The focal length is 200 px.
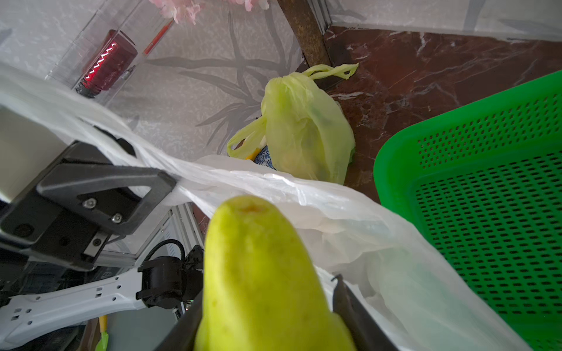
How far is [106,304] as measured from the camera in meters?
0.35

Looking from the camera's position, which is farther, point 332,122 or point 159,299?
point 159,299

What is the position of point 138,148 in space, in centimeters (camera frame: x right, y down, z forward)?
(-8.8, -1.7, 12.7)

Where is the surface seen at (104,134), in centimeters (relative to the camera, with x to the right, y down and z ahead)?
(-11.1, -2.5, 12.8)

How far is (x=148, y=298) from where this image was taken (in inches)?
14.47

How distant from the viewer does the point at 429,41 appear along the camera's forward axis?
419 mm

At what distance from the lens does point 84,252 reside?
154 mm

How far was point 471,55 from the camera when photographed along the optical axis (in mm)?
364

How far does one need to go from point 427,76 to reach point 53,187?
556 mm

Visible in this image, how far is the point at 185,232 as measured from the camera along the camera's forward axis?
0.62 meters

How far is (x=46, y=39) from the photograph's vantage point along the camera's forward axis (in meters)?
0.38

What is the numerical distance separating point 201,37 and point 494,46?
61.3 cm

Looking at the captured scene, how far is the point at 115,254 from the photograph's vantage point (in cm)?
66.9

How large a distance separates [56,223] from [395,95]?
530 mm

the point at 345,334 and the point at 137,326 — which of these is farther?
the point at 137,326

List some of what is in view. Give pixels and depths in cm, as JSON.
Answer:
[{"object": "knot", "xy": [331, 71], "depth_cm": 36.2}]

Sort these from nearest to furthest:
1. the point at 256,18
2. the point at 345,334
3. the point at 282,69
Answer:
the point at 345,334, the point at 256,18, the point at 282,69

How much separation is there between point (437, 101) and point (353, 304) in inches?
17.18
